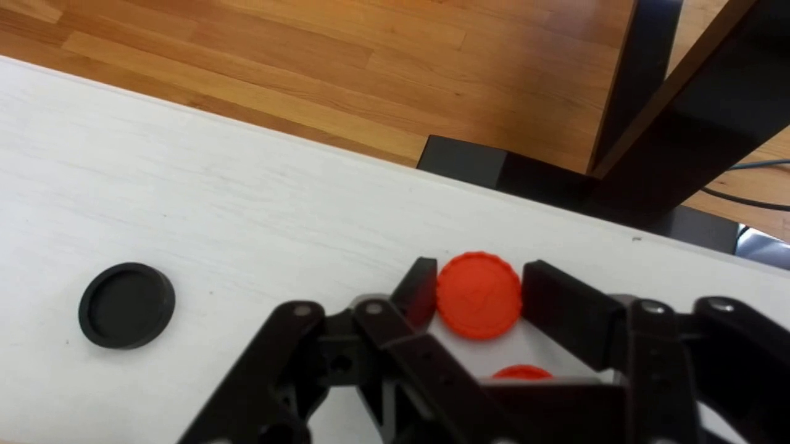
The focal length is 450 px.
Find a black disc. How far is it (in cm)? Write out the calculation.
Position in the image: (126, 305)
Opposite edges: (79, 306), (174, 306)
Apparent size = 174 - 79 = 95 px
True size ~ 3.3 cm
Distance from the camera = focal length * true size / apparent size = 450 * 3.3 / 95 = 15.6 cm
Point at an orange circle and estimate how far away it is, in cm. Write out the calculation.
Position in the image: (479, 296)
Opposite edges: (479, 251), (479, 340)
Apparent size = 340 - 251 = 89 px
True size ~ 3.2 cm
Distance from the camera = focal length * true size / apparent size = 450 * 3.2 / 89 = 16.2 cm
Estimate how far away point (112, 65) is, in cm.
102.1
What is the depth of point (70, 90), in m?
0.20
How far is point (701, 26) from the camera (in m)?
1.02
